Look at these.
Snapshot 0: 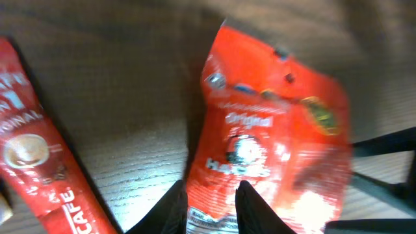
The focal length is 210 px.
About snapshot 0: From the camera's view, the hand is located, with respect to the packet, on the left.
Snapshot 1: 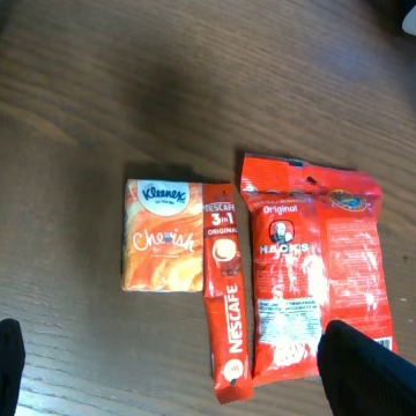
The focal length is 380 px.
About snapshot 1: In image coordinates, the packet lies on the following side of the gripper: right.
